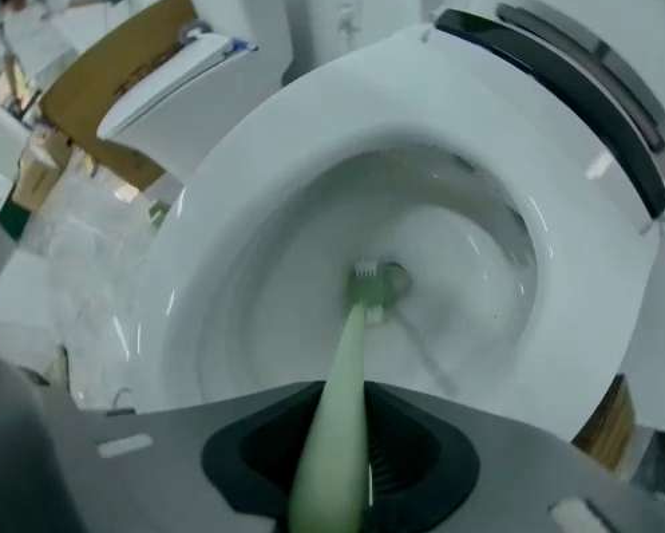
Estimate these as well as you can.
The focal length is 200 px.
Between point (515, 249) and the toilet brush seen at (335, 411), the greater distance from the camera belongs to point (515, 249).
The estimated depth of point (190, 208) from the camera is 5 inches.
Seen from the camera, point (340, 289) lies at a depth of 13 inches.
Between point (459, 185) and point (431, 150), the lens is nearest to point (431, 150).
